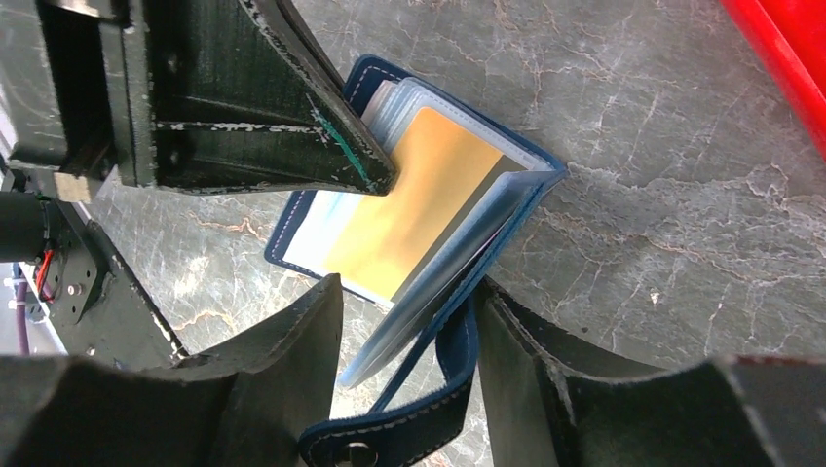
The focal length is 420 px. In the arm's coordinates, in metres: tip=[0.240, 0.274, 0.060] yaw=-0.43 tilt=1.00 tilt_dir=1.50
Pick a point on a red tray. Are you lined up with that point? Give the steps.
Red tray: pixel (781, 24)
Spot straight below the gripper: (461, 272)
Gap right in the picture ≈ 0.107 m
Gap up in the picture ≈ 0.073 m
Picture right, in the arm's axes = (cos(yaw), sin(yaw)) = (cos(-0.43), sin(-0.43)) = (0.909, -0.417)
Picture up, in the arm's axes = (-sin(yaw), cos(yaw)) = (0.417, 0.909)
Move = gap right × picture right + gap up × picture up = 0.107 × (0.909, -0.417) + 0.073 × (0.417, 0.909) = (0.128, 0.022) m
New position = tip + move = (0.240, 0.274) + (0.128, 0.022) = (0.368, 0.296) m
Distance to move = √(0.128² + 0.022²) = 0.130 m
Lined up (within 0.02 m)? 0.130 ≥ 0.02, so no
